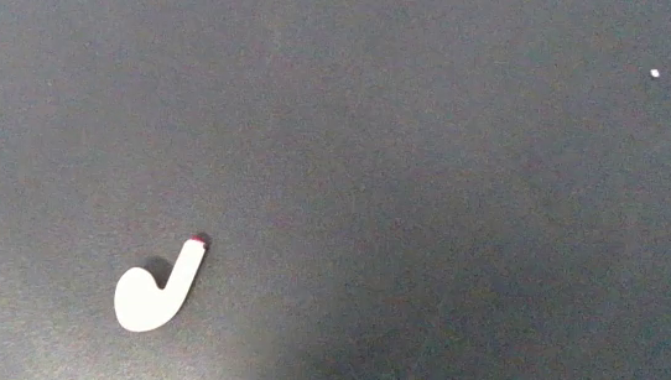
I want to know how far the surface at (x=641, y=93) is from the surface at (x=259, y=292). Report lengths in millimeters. 116 mm
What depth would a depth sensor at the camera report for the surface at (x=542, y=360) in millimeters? 141 mm
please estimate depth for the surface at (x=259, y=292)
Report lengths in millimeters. 151 mm
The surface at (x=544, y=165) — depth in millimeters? 152 mm
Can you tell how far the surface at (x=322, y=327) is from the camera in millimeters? 147 mm
